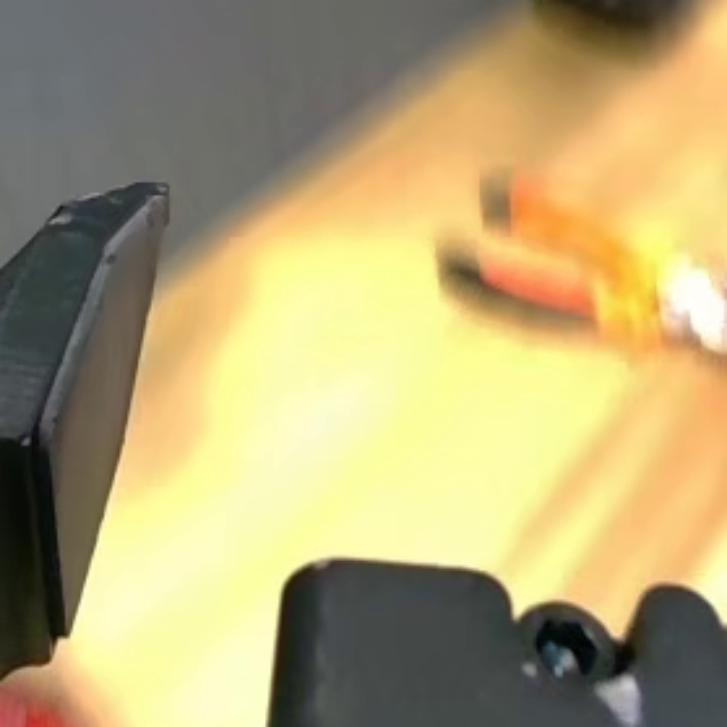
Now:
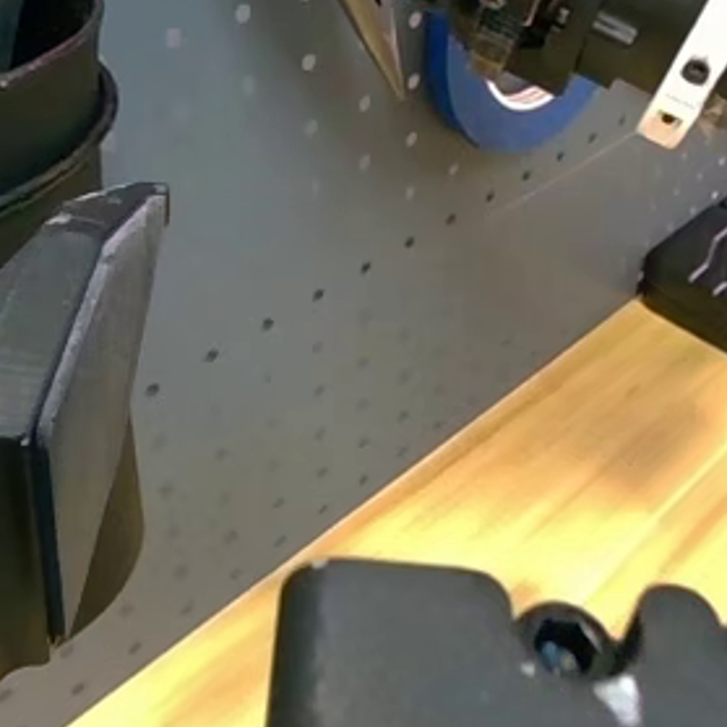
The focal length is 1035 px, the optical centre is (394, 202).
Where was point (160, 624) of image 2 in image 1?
out of view
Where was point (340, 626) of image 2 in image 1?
on the gripper
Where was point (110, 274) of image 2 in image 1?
on the gripper
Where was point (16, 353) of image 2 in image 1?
on the gripper
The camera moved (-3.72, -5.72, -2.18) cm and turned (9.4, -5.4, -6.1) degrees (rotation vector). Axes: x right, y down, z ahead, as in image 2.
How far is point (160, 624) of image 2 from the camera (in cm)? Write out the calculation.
Same point in image 1: out of view, so can't triangulate
Estimated depth ≈ 36.7 cm
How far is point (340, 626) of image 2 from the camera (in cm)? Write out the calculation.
Same point in image 1: it moves with the camera, so can't triangulate
Estimated depth ≈ 6.1 cm
